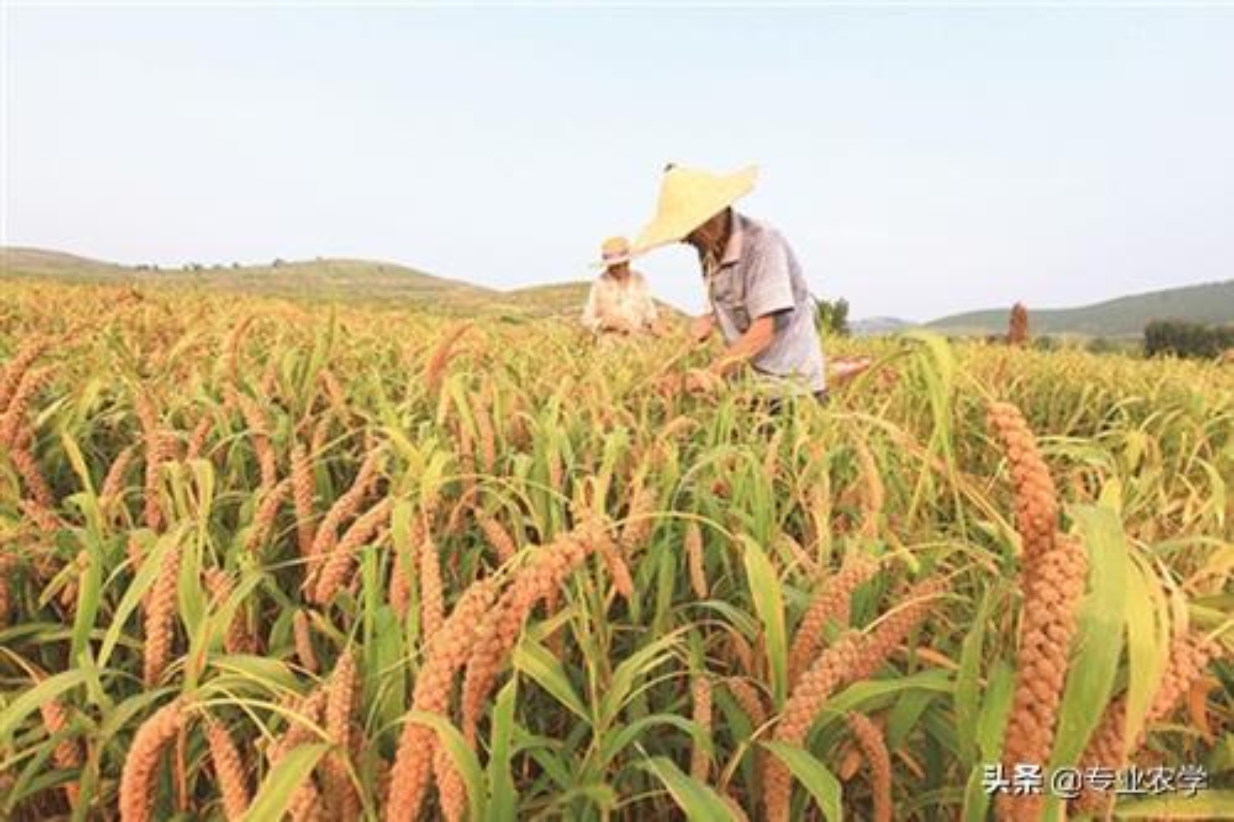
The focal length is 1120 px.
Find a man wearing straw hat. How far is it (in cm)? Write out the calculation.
Location: (741, 282)
Edges: (679, 166), (798, 393)
Size in pixels = √((798 − 679)² + (393 − 166)²) = 256 px
Actual size ≈ 89.6 cm
Distance = focal length × actual size ÷ size in pixels = 1120 × 89.6 ÷ 256 = 392.0 cm
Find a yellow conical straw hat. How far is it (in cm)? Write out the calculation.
Location: (692, 203)
Edges: (635, 240), (756, 166)
Size in pixels = √((756 − 635)² + (240 − 166)²) = 142 px
Actual size ≈ 48.2 cm
Distance = focal length × actual size ÷ size in pixels = 1120 × 48.2 ÷ 142 = 380.2 cm
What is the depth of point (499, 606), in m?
1.538
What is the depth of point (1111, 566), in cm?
142.2
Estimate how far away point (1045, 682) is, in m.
1.428
